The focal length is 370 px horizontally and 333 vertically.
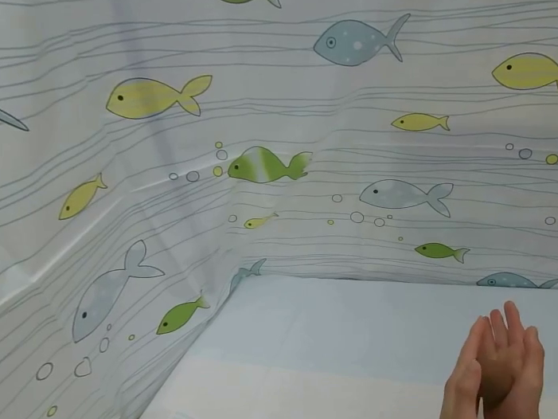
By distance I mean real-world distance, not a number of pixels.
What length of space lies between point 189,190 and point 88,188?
0.15m

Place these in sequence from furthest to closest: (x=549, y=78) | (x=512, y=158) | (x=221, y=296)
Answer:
(x=221, y=296)
(x=512, y=158)
(x=549, y=78)

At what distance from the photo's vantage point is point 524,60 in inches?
18.94

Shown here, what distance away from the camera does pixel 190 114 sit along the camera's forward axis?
23.50 inches

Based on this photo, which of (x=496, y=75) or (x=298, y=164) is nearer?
(x=496, y=75)

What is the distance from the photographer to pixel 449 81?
0.53 meters

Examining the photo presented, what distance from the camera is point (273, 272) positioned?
834 millimetres

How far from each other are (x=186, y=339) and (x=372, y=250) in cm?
37.1

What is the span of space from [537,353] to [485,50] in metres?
0.45

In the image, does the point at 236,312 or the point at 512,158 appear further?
the point at 236,312

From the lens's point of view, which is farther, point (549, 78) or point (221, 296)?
point (221, 296)

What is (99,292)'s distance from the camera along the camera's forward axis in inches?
21.00

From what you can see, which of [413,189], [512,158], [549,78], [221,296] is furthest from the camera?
[221,296]

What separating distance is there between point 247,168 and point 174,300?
264mm

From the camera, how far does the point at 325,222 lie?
0.73 m

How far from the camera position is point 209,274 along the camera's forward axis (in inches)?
27.22

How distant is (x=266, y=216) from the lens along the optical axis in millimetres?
731

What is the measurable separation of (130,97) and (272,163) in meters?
0.22

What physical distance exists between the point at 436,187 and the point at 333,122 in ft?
0.71

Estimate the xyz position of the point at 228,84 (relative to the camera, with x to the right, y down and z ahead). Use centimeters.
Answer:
(-7.0, -20.5, 59.8)

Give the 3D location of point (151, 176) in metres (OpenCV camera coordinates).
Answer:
(-0.174, -0.051, 0.596)

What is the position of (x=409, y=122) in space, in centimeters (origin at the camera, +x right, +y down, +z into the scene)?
(20.7, -15.7, 57.7)

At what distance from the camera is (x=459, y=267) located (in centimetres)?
67.7
